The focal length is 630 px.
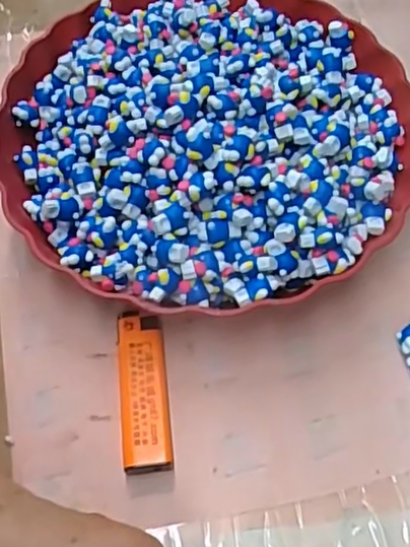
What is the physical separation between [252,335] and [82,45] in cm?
21.5

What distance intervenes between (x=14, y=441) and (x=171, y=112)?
0.599ft

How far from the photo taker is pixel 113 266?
312mm

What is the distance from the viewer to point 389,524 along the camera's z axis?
299 mm

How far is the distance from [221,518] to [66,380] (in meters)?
0.10

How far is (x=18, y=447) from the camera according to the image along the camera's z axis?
31.4 centimetres

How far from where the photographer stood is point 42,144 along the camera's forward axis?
14.81 inches

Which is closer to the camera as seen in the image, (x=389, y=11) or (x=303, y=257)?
(x=303, y=257)

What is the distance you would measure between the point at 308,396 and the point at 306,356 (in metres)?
0.02

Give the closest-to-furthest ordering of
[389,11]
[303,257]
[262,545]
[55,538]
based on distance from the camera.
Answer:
[55,538] < [262,545] < [303,257] < [389,11]

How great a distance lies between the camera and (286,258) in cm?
31.3

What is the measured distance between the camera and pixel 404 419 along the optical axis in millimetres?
319

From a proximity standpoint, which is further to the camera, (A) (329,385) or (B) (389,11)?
(B) (389,11)

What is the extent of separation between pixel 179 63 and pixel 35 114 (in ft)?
0.31

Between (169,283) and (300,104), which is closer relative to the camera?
(169,283)

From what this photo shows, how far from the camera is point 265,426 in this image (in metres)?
0.32

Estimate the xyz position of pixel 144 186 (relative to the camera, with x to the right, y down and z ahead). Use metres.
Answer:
(-0.032, -0.047, 0.333)

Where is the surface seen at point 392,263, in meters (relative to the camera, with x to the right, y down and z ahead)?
(0.109, -0.006, 0.366)

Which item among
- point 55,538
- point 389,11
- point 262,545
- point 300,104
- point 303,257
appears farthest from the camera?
point 389,11

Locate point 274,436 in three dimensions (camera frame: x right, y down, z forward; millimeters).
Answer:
(34, 81, 318)

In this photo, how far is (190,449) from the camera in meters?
0.31

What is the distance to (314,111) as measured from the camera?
35.7 centimetres
